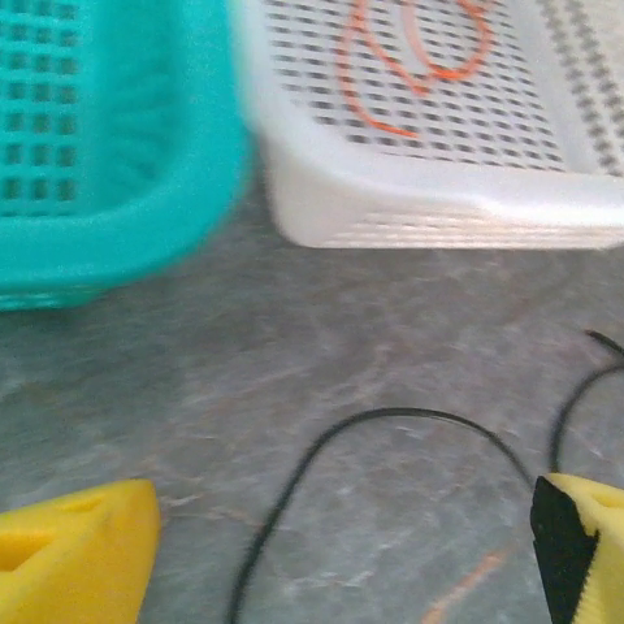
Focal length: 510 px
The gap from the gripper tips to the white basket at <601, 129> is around 291 mm.
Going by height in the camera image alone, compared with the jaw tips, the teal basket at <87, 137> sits higher.
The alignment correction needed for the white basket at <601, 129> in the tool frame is 150 mm right and 40 mm up.
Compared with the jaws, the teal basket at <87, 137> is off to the left.
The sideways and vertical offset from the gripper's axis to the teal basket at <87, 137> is 105 mm left and 47 mm up.
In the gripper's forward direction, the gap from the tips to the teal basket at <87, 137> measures 146 mm.
